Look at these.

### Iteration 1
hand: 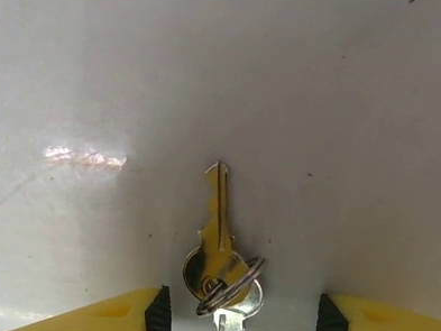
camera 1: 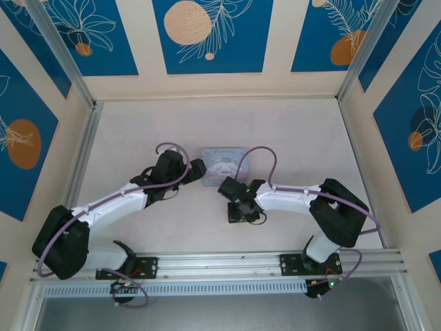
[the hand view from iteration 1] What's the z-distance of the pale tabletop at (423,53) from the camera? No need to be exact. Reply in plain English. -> The camera sees the pale tabletop at (423,53) at a depth of 0.07 metres.

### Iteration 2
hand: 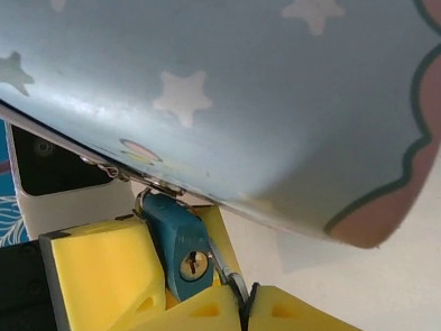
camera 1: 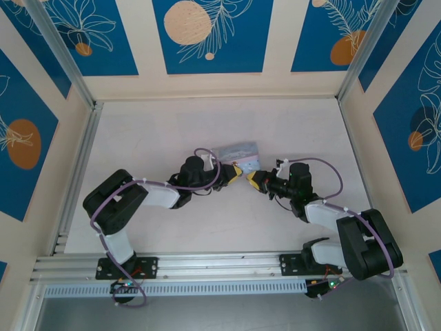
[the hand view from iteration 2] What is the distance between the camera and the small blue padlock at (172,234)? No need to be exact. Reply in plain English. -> The camera is separated from the small blue padlock at (172,234) by 0.11 metres.
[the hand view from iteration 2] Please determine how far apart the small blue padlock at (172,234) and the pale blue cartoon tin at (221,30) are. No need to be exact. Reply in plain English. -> The pale blue cartoon tin at (221,30) lies at a distance from the small blue padlock at (172,234) of about 0.07 metres.
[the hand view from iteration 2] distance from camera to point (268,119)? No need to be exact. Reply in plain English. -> Measured from the camera, point (268,119) is 0.06 metres away.
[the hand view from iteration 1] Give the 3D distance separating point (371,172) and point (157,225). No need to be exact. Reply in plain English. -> Measured point to point, point (371,172) and point (157,225) are 0.04 metres apart.
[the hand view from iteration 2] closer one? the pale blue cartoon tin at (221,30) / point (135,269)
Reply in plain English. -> Of the pale blue cartoon tin at (221,30) and point (135,269), the camera is closer to the pale blue cartoon tin at (221,30).
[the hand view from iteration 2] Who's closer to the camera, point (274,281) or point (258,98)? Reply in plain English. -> Of point (274,281) and point (258,98), the lower depth value goes to point (258,98).
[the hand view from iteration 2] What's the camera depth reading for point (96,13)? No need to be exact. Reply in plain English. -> The estimated depth of point (96,13) from the camera is 0.06 metres.
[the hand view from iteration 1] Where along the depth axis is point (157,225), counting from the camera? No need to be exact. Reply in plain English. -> In camera coordinates, point (157,225) has a depth of 0.09 metres.
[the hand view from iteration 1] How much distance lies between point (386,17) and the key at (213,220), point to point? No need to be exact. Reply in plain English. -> The real-world distance between point (386,17) and the key at (213,220) is approximately 0.05 metres.
